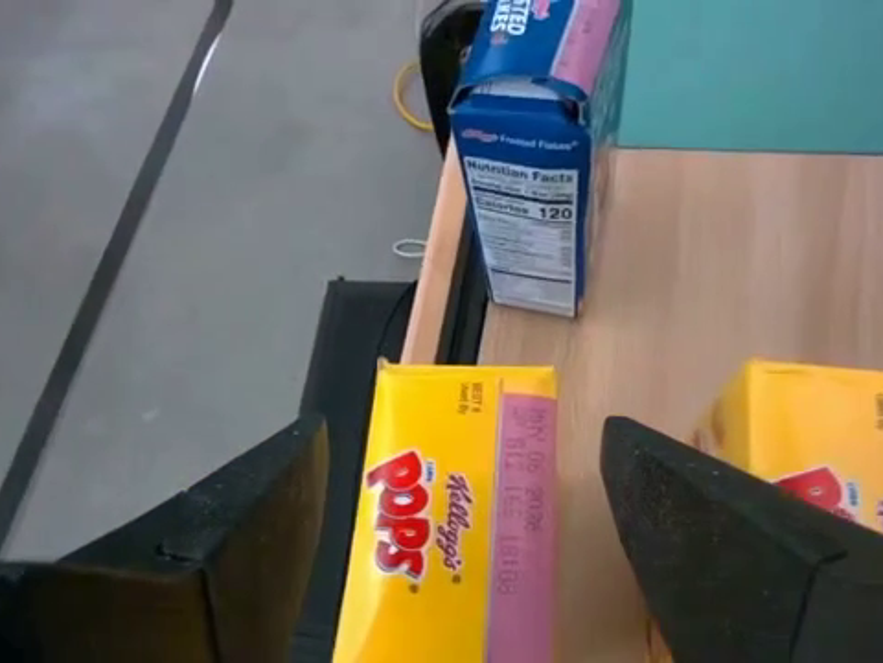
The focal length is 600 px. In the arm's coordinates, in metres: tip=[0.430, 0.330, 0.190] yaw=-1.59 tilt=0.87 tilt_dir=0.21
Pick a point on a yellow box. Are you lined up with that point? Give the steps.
Yellow box: at (451, 507)
Where the gripper would land if lowered straight down: (480, 463)
Offset right in the image: about -0.006 m
Offset up in the image: about -0.008 m
Image right, in the arm's axes = (cos(yaw), sin(yaw)) = (cos(-1.59), sin(-1.59)) = (-0.019, -1.000)
Image up, in the arm's axes = (-sin(yaw), cos(yaw)) = (1.000, -0.019)
Move = offset right * image right + offset up * image up = -0.006 * (-0.019, -1.000) + (-0.008) * (1.000, -0.019) = (-0.008, 0.006) m
Target = tip + move = (0.430, 0.330) + (-0.008, 0.006) = (0.422, 0.336) m
Distance to move = sqrt((-0.008)^2 + 0.006^2) = 0.010 m
Lined up (within 0.02 m)? 0.010 < 0.02, so yes
